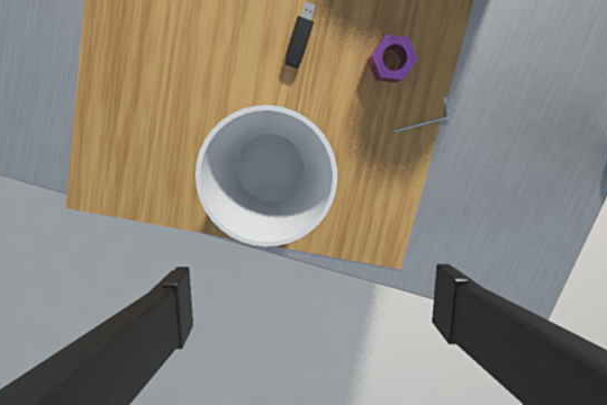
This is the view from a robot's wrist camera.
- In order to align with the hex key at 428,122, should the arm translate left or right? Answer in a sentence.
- With the gripper as reference, the hex key at 428,122 sits to the right.
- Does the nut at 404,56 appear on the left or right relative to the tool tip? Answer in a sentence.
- With respect to the fingers, the nut at 404,56 is located on the right.
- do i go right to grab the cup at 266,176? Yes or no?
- No.
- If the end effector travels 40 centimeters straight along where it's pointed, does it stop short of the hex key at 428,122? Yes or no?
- No.
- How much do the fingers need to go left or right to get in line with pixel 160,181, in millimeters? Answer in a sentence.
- The side-to-side move that centers the gripper on pixel 160,181 is 122 millimeters left.
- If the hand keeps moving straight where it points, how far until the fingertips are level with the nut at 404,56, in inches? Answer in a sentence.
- Measured along the approach axis, the fingertips are short of the nut at 404,56 by 6.8 inches.
